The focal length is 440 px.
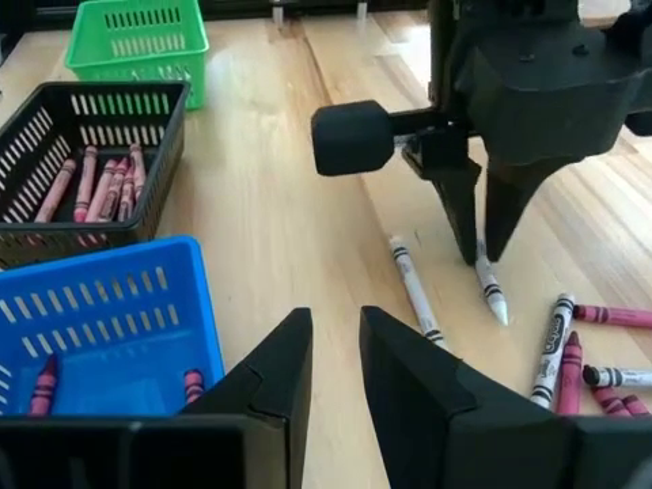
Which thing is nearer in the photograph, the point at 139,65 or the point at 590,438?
the point at 590,438

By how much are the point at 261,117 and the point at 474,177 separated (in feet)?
0.719

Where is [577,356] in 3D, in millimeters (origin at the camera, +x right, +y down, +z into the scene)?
(125, 56, 227)

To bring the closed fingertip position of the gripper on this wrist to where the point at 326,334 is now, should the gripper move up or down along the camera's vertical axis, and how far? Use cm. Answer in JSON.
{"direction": "down", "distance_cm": 2.9}

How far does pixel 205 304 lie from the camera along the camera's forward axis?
177mm

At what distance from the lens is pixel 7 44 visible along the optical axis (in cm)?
48.0

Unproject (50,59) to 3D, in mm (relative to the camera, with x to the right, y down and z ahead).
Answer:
(-300, -203, 462)

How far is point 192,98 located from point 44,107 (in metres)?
0.118

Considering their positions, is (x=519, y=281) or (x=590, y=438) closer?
(x=590, y=438)

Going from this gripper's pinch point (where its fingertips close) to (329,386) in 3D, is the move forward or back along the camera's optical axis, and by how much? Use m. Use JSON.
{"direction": "forward", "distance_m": 0.106}

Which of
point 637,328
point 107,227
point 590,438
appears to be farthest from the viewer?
point 637,328

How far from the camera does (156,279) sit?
0.207 meters

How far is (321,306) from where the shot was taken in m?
0.249

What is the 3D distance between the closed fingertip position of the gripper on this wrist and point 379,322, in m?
0.015

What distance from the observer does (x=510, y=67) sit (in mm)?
174

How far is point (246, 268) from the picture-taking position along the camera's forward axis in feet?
0.874

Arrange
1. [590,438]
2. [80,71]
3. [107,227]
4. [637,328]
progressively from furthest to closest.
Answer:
1. [80,71]
2. [637,328]
3. [107,227]
4. [590,438]

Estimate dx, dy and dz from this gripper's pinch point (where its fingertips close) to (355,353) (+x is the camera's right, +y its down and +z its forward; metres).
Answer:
(0.011, 0.037, 0.119)

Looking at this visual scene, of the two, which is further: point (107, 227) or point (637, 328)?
point (637, 328)

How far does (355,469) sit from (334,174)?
0.138 meters

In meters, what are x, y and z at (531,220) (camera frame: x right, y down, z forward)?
(0.139, -0.016, 0.307)

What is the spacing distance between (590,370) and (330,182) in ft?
0.643

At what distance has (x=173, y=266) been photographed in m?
0.206

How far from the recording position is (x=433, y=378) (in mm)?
71

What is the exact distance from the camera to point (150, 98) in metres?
0.319

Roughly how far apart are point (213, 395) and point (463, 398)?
0.117ft

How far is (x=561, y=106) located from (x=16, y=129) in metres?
0.312
